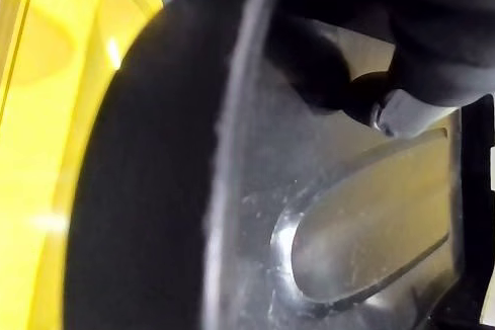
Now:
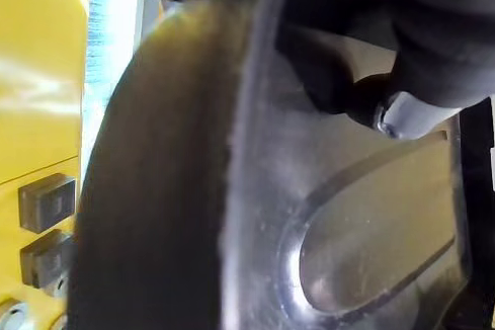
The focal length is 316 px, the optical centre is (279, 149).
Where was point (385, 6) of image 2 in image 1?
on the gripper
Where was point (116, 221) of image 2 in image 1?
on the gripper
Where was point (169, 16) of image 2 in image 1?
on the gripper
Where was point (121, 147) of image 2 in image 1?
on the gripper
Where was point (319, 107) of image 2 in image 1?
on the gripper
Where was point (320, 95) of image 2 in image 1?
on the gripper
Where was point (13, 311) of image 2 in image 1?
out of view
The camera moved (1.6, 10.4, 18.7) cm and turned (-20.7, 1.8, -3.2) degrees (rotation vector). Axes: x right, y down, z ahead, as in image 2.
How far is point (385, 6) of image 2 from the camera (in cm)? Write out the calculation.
Match in image 1: it moves with the camera, so can't triangulate
Estimated depth ≈ 6.8 cm
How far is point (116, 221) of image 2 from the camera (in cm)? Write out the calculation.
Match in image 1: it moves with the camera, so can't triangulate
Estimated depth ≈ 5.4 cm
